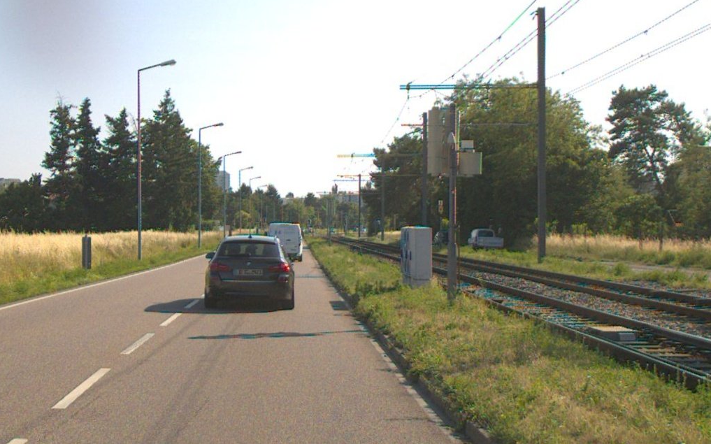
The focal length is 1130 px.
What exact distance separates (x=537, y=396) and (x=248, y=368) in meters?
5.01

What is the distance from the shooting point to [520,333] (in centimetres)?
1392

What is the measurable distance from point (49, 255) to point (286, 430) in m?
28.4

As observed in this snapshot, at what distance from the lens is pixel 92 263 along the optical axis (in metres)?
40.7

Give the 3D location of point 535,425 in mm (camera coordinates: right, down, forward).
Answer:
(1229, 1329, 7868)

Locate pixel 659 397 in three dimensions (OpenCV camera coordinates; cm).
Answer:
(242, 134, 929)

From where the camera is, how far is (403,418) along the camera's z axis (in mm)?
9867

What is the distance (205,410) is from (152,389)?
142 centimetres

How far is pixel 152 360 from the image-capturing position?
45.1ft

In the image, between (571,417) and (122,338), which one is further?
(122,338)

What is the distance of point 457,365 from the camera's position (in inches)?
470

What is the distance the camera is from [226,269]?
21.9 m

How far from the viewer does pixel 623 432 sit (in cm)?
763

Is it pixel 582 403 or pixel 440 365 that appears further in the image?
pixel 440 365

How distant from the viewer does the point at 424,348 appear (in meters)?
13.6

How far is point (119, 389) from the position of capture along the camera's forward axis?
36.5ft

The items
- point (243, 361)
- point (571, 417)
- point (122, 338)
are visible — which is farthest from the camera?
point (122, 338)

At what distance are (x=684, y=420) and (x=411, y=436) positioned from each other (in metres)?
2.07

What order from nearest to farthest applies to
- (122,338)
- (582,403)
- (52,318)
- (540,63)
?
(582,403)
(122,338)
(52,318)
(540,63)

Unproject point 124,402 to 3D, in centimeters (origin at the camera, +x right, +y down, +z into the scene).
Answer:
(-213, 159, 1030)

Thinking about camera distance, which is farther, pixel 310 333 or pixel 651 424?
pixel 310 333

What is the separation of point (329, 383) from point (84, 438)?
12.9 ft

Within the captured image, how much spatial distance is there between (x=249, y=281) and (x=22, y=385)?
1059cm
